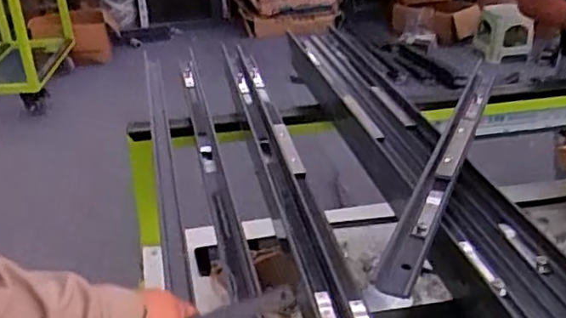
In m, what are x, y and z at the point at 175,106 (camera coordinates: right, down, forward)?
(-0.213, -0.104, 1.227)

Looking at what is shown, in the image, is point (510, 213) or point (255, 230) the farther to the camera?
point (255, 230)

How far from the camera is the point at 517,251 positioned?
670 millimetres

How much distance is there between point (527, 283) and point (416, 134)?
0.36m

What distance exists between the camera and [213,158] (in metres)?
0.95

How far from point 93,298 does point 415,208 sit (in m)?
0.33

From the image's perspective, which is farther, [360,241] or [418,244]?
[360,241]

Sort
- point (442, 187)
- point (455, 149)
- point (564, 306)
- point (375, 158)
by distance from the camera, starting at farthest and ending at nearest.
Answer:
point (375, 158) > point (455, 149) > point (442, 187) > point (564, 306)

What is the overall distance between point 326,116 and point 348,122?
4.4 centimetres

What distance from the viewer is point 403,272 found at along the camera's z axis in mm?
572

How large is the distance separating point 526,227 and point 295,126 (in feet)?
1.70

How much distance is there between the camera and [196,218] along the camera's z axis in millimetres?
1167

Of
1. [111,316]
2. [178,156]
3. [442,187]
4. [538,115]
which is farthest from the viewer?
[538,115]

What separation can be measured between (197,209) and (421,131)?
0.45 metres

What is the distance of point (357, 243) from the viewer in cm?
116.9

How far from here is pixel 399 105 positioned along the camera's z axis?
3.463 feet

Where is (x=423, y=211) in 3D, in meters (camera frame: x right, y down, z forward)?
(0.141, 0.052, 0.629)

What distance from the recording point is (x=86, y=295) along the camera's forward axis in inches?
17.61

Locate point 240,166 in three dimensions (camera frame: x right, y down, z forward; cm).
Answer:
(-8.2, 1.4, 118.5)

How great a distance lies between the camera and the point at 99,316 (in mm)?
448

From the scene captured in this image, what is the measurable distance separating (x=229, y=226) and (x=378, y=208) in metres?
0.55

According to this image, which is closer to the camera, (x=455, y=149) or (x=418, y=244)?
(x=418, y=244)

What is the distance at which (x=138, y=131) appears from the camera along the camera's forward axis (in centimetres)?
106.5
